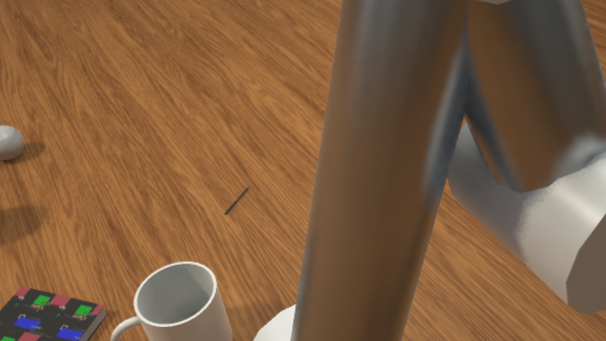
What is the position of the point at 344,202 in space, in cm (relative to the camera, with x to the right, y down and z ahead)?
(2.4, 1.8, 35.7)

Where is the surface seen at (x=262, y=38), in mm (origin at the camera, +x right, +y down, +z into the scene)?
(-86, -283, 1331)

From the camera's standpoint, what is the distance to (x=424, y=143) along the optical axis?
32.8cm

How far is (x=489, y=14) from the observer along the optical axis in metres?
0.289

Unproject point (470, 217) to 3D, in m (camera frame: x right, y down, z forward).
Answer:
(0.227, 0.063, 0.837)

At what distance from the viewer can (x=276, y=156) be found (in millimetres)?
999

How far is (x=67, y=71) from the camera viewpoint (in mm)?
1317

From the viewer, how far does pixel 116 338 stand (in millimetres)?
678

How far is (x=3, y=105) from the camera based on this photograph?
123.9 centimetres

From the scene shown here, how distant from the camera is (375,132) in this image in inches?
12.87

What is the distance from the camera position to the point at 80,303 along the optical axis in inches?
31.09

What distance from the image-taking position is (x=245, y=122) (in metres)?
1.086

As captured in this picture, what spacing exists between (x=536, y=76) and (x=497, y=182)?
0.272ft
